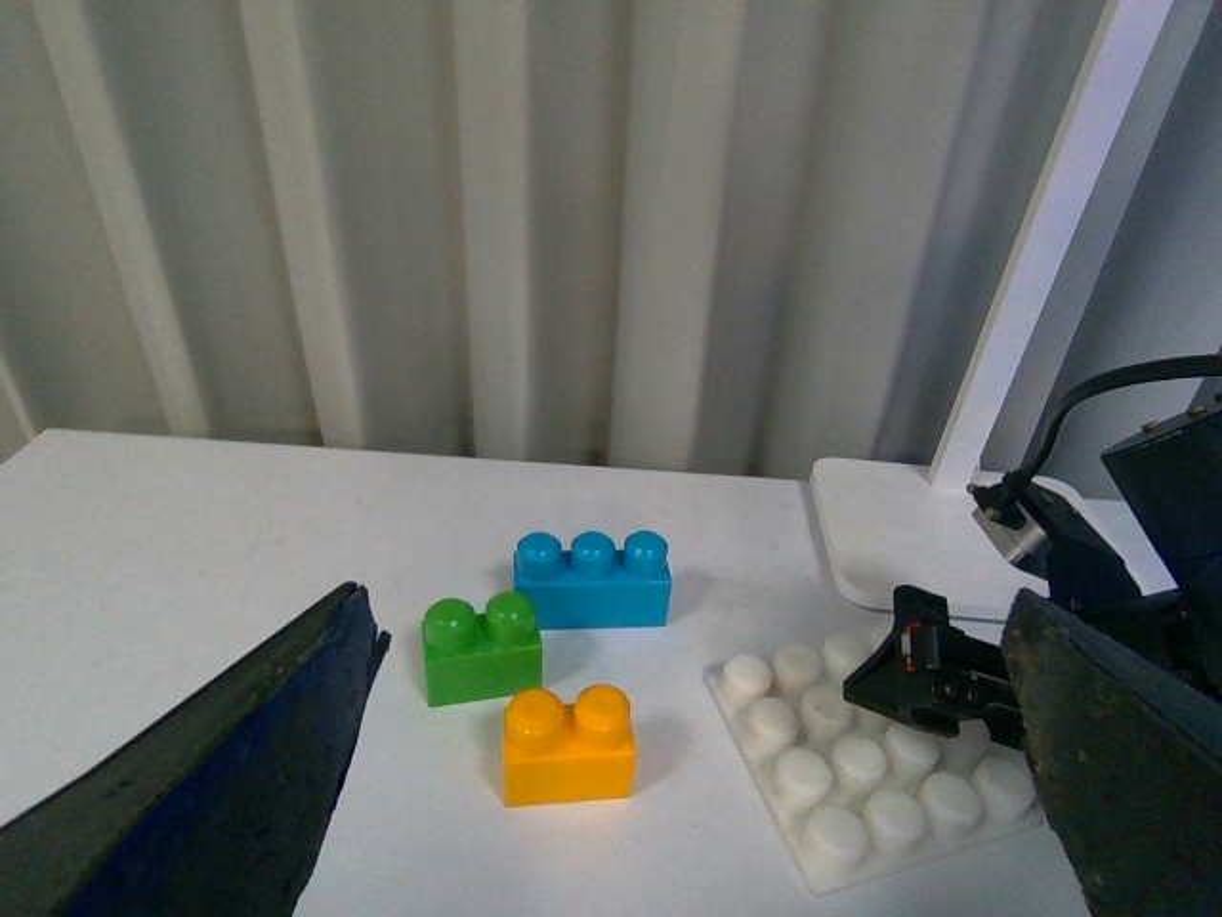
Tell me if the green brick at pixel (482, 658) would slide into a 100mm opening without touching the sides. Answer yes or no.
Yes.
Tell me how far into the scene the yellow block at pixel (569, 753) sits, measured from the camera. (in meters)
0.365m.
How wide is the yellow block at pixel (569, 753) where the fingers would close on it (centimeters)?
6.1cm.
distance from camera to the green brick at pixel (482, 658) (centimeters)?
41.4cm.
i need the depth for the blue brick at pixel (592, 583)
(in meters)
0.468m.
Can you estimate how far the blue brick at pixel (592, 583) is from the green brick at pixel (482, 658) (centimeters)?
8.7cm.
